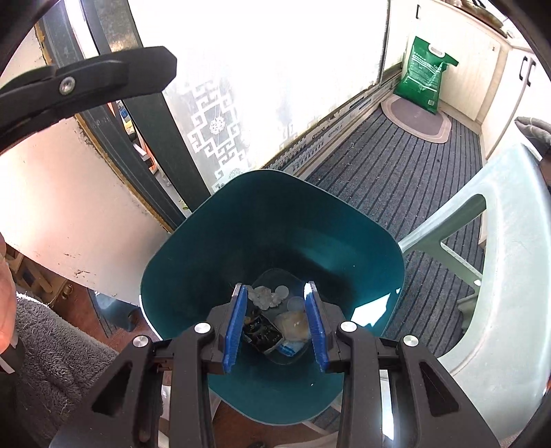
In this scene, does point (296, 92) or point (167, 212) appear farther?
point (296, 92)

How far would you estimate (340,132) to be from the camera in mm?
618

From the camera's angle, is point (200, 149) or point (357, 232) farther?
point (200, 149)

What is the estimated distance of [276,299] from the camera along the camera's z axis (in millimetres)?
422

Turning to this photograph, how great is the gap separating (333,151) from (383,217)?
279mm

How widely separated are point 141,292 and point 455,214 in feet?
1.135

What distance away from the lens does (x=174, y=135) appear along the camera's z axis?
23.0cm

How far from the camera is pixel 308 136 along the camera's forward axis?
50.4cm

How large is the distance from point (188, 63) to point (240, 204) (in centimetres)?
19.9

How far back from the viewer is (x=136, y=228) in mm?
220

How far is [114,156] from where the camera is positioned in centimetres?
16.6

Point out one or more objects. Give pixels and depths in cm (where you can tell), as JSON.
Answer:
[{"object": "teal bin", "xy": [276, 224], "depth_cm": 31.6}, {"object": "pale green plastic stool", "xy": [499, 258]}, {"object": "dark wrapper", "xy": [262, 333], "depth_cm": 37.8}]

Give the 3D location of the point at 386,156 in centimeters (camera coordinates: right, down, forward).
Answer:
(38.2, -25.9, 62.3)

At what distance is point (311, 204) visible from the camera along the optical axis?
0.808 feet

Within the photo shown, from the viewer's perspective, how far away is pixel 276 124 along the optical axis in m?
0.387

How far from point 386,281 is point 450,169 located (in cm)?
74.7

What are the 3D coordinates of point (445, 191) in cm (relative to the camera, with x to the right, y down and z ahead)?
(58.7, -14.2, 54.3)

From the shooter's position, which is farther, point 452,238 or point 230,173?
point 452,238
